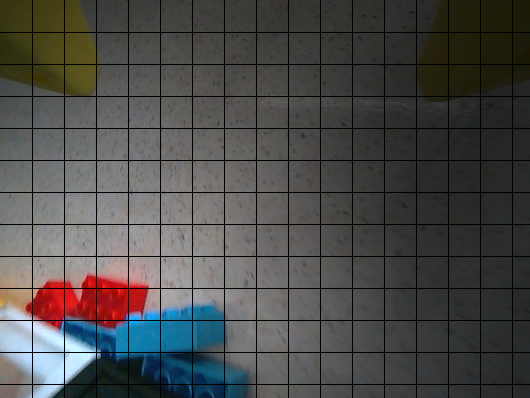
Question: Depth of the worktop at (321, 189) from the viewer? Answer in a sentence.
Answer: The worktop at (321, 189) lies at roughly 20.4 centimetres from the camera.

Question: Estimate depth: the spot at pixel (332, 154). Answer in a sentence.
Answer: Seen from the camera, the spot at pixel (332, 154) lies at a depth of 20.7 centimetres.

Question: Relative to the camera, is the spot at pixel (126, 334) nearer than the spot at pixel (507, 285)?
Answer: No

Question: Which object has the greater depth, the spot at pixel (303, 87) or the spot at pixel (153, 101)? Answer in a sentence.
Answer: Of the spot at pixel (303, 87) and the spot at pixel (153, 101), the more distant from the viewpoint is the spot at pixel (153, 101).

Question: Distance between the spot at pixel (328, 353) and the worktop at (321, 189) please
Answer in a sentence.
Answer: Measured in 3D, the distance from the spot at pixel (328, 353) to the worktop at (321, 189) is 9.5 centimetres.

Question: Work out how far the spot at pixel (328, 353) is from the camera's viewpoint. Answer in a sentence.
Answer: Looking through the camera, the spot at pixel (328, 353) is about 17.8 centimetres away.

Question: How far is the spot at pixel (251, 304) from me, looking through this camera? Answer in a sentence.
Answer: Along the camera's viewing axis, the spot at pixel (251, 304) is 20.4 centimetres out.

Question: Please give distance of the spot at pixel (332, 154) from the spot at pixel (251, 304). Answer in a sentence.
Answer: distance from the spot at pixel (332, 154) to the spot at pixel (251, 304) is roughly 10.9 centimetres

